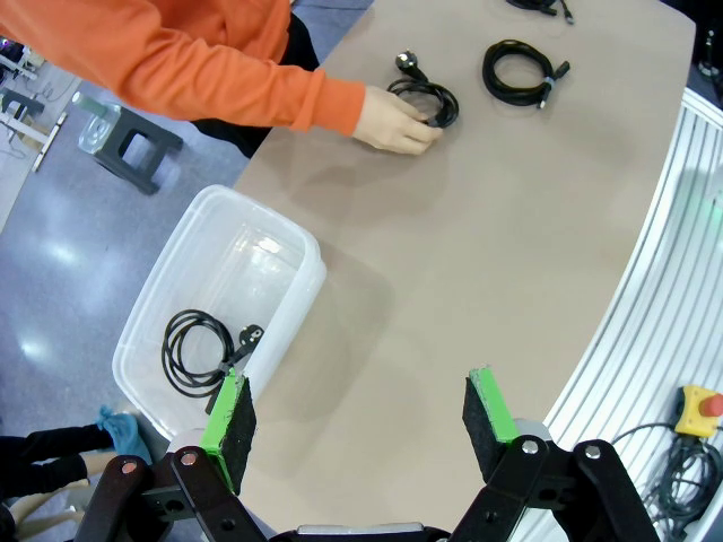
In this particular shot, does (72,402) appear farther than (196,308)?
Yes

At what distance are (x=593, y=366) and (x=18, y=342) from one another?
300.0 cm

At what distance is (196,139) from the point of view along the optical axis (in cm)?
187.7

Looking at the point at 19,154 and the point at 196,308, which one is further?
the point at 19,154

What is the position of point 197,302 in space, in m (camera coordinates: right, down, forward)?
(-0.257, 0.038, 0.612)

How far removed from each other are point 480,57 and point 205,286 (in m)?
0.589

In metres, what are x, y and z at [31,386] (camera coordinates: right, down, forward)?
(-2.054, 0.678, 1.899)

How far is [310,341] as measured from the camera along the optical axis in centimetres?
57.8

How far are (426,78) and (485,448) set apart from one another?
0.618 m

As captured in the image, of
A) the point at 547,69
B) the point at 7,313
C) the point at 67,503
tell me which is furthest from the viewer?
the point at 7,313

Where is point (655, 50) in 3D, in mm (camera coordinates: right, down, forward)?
(540, -416, 521)

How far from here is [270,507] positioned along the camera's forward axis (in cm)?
54.3

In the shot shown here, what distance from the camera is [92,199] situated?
2.006 metres

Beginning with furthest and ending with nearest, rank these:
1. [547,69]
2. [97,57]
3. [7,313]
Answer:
[7,313] → [547,69] → [97,57]

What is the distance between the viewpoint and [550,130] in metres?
0.547

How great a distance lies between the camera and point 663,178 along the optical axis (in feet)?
1.983

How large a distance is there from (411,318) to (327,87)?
13.00 inches

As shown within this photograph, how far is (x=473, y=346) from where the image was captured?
20.46 inches

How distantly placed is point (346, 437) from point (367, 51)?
63.7 centimetres

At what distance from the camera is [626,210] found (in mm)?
496

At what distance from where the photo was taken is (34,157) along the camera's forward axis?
2.314m

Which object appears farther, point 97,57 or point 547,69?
point 547,69

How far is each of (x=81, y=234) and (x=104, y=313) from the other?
547 millimetres
